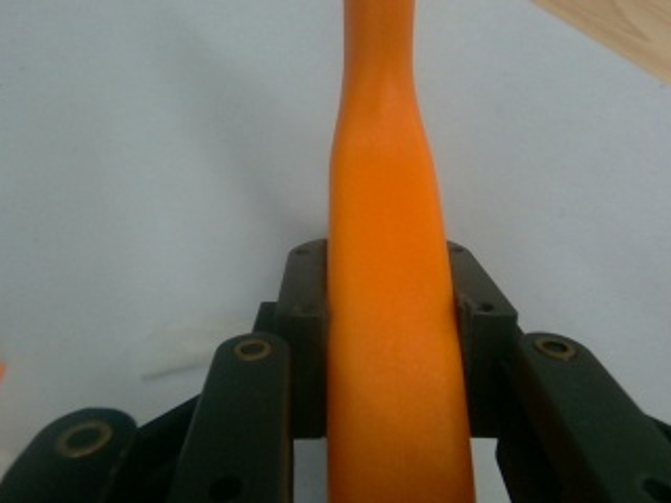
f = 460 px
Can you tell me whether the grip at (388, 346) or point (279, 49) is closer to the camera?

The grip at (388, 346), I think.

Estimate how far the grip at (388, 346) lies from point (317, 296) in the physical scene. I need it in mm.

It comes to 16 mm.

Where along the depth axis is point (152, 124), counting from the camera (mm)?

Maybe 175 mm.

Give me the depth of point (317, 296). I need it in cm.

Roughly 8.3 cm from the viewpoint.

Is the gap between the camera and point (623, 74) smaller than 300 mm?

Yes

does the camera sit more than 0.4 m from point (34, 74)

No

